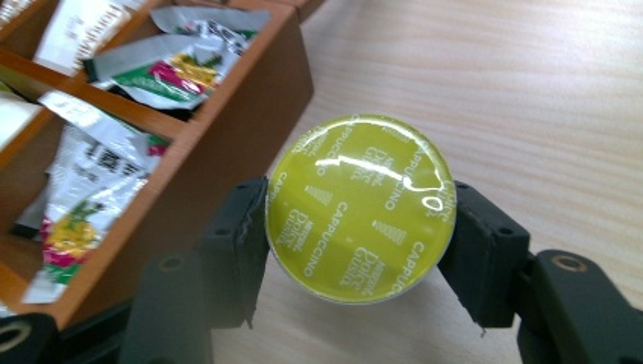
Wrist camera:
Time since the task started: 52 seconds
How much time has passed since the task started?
52 seconds have passed since the task started.

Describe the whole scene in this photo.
A dark two-fingered gripper is positioned around a round, yellow-green capsule above a pale wood-grain table. To the left is a brown wooden box divided into compartments, which hold shiny printed packets.

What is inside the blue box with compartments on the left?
The box is brown rather than blue, and it holds shiny printed packets.

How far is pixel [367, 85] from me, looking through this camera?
173 mm

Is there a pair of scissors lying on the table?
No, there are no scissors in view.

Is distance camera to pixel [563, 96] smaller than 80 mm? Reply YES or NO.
NO

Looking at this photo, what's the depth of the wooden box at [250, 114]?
130 mm

